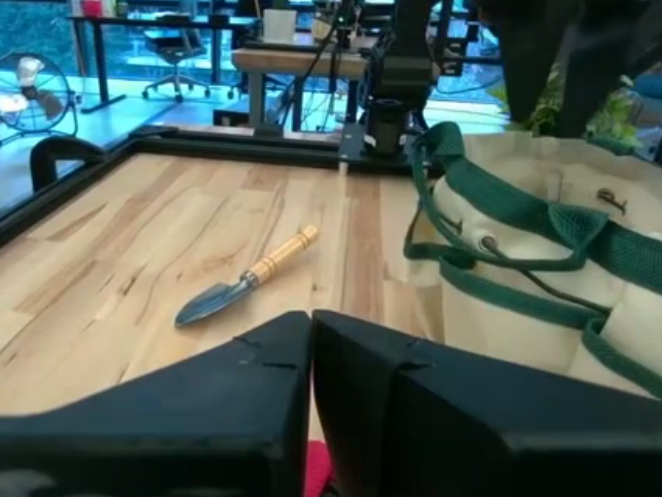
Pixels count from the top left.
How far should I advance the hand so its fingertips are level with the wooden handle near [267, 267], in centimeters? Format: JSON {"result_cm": 31.2}
